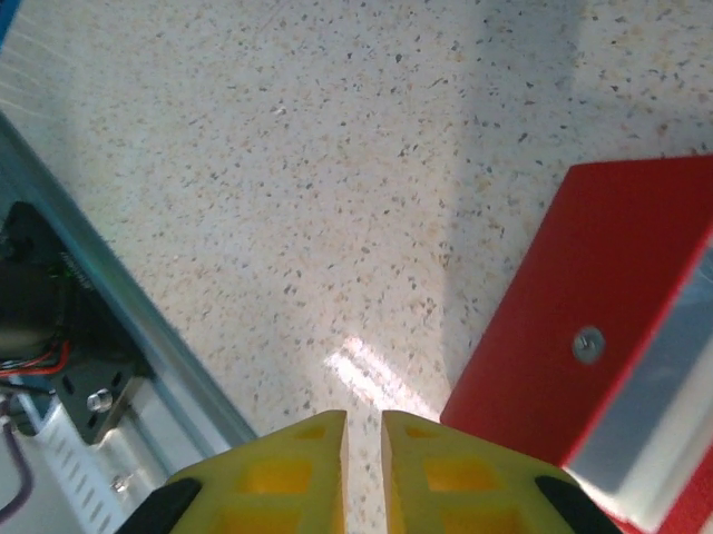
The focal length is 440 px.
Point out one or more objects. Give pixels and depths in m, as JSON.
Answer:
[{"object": "red card holder", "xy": [579, 323], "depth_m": 0.123}, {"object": "speckled bench", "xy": [335, 167], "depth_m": 0.217}]

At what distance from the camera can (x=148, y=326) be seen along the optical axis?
0.269 m

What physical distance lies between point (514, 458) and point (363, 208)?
0.152 m

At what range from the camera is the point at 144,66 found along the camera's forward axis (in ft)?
0.973

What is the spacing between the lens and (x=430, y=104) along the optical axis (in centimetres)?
19.6

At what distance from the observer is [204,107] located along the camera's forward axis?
0.264 meters

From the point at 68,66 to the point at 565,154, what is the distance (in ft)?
1.224

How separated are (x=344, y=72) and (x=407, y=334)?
0.440 feet

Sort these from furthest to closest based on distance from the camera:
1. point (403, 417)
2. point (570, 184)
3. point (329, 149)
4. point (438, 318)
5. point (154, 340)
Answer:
1. point (154, 340)
2. point (329, 149)
3. point (438, 318)
4. point (570, 184)
5. point (403, 417)

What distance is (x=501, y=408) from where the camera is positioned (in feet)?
0.459

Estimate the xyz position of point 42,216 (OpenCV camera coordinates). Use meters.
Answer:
(-0.243, -0.042, 0.332)

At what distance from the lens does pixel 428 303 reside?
18.8 cm

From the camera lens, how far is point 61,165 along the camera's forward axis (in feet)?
1.089

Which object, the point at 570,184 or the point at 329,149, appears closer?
the point at 570,184

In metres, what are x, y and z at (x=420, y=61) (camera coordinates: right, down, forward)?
(0.029, -0.097, 0.201)

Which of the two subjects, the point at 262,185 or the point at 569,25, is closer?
the point at 569,25

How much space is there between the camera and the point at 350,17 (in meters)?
0.221

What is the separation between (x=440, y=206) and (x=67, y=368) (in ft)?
0.866
